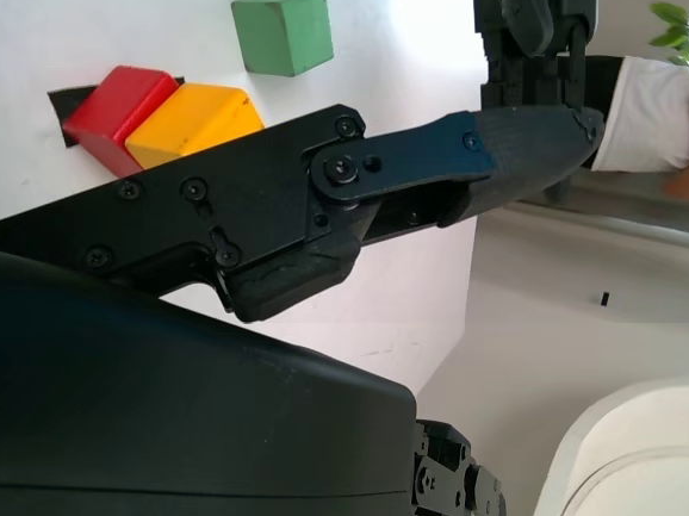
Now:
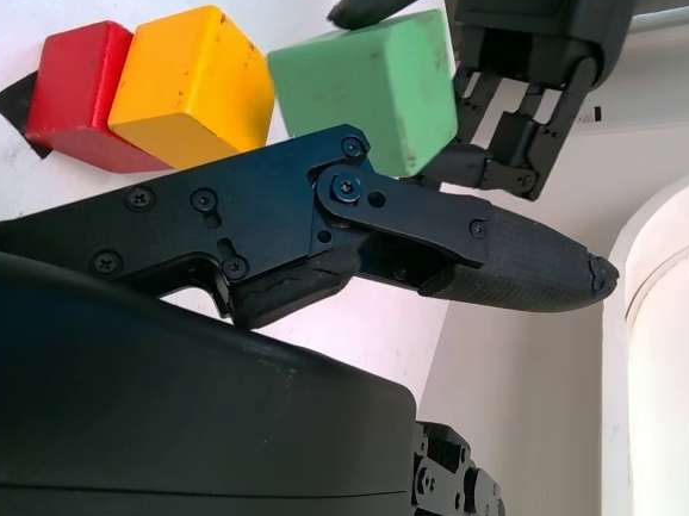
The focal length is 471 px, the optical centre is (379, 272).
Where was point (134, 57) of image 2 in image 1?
[169, 103]
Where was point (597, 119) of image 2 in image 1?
[604, 304]
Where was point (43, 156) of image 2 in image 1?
[69, 145]
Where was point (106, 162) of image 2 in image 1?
[115, 168]
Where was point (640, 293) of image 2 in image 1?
[586, 483]
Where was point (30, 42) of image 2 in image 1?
[104, 64]
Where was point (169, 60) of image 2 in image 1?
[191, 114]
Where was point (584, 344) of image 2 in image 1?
[515, 514]
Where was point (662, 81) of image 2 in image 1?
[669, 292]
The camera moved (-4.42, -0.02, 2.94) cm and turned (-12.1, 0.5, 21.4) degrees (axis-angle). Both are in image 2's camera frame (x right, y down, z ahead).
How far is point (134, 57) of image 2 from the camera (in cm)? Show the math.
In image 1: (169, 103)
Lens distortion: small
Corrected for the turn = (169, 103) rotated by (12.1, -0.5, -21.4) degrees = (75, 83)
Shift in x = 75 - 134 = -59 px
Pixels from centre = 75 - 379 = -304 px
Depth = (focal length * move right - pixels from centre * move ahead) / shift = (471 * (-4.42) - (-304) * 2.94) / (-59) = (-2081.82 - (-893.76)) / (-59) = -1188.06 / (-59) = 20.1 cm
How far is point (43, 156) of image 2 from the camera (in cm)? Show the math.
In image 1: (69, 145)
Lens distortion: small
Corrected for the turn = (69, 145) rotated by (12.1, -0.5, -21.4) degrees = (0, 167)
Shift in x = 0 - 43 = -43 px
Pixels from centre = 0 - 379 = -379 px
Depth = (focal length * move right - pixels from centre * move ahead) / shift = (471 * (-4.42) - (-379) * 2.94) / (-43) = (-2081.82 - (-1114.26)) / (-43) = -967.56 / (-43) = 22.5 cm
